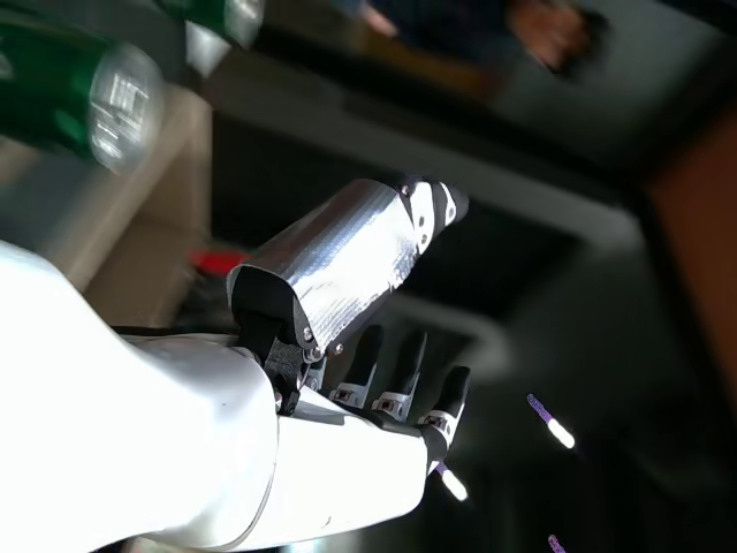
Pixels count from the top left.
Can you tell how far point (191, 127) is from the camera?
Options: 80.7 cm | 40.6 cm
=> 40.6 cm
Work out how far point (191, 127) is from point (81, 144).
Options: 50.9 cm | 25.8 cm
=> 25.8 cm
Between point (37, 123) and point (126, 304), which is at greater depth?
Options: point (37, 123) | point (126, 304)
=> point (126, 304)
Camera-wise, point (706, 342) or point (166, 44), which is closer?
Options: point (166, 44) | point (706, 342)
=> point (166, 44)
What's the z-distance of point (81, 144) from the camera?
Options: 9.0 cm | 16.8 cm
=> 16.8 cm
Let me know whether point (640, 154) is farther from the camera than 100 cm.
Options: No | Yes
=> No
